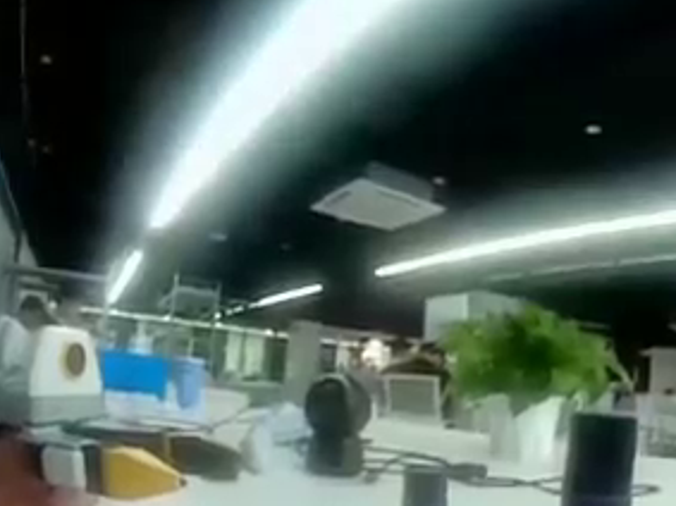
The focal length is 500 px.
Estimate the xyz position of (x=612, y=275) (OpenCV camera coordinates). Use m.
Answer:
(2.643, 0.149, 4.410)

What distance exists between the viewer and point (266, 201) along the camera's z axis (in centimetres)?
460.9

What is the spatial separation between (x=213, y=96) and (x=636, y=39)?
245.2cm

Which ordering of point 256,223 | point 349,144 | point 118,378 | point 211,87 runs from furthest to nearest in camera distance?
point 256,223 > point 349,144 > point 211,87 > point 118,378

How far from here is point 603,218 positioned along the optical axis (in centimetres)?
350.2

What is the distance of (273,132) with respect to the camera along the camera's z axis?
3.572 meters

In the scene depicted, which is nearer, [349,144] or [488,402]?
[488,402]

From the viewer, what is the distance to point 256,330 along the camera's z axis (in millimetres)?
5417

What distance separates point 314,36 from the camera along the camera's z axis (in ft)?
7.885

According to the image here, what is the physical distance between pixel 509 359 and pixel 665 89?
7.613 ft

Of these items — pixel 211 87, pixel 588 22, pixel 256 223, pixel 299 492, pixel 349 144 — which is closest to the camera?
pixel 299 492

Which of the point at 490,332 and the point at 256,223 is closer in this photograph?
the point at 490,332

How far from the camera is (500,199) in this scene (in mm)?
3914

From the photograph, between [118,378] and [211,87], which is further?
[211,87]

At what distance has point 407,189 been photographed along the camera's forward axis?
3.901 m

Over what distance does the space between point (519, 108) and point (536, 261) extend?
6.857ft

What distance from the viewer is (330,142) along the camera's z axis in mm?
3597

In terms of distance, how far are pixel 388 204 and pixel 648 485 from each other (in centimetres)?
363.5

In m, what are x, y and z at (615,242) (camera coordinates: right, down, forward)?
(2.393, -0.169, 3.977)

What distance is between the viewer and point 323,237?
5179 millimetres

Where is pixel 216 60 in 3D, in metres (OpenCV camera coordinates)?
(-0.762, -1.141, 2.793)

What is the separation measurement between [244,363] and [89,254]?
228.2 centimetres

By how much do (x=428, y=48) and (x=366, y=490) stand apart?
8.095 feet
